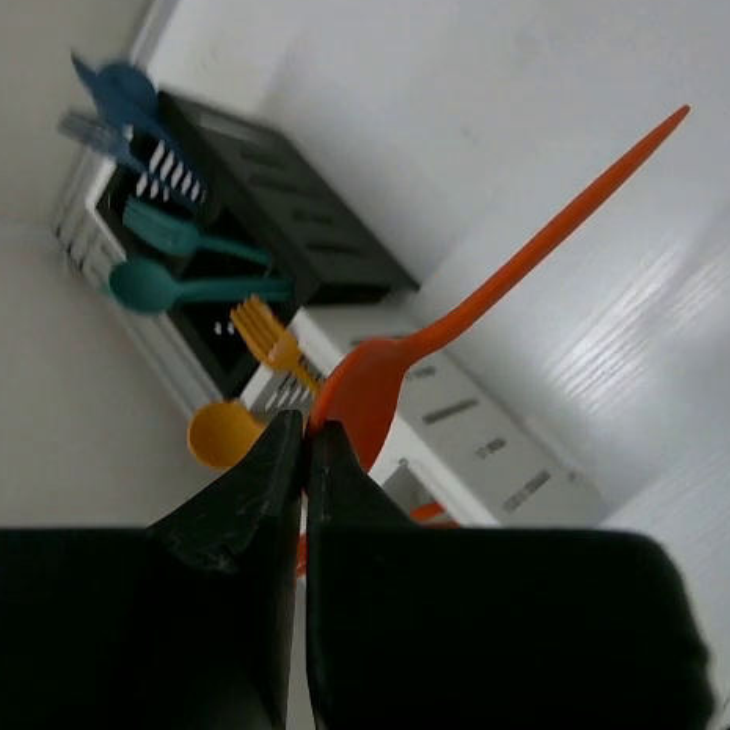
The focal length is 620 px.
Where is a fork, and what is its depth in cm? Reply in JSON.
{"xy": [269, 341], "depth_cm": 35.4}
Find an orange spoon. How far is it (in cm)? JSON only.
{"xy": [360, 393], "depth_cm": 15.0}
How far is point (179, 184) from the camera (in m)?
0.43
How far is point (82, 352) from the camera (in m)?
0.64
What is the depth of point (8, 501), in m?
0.48
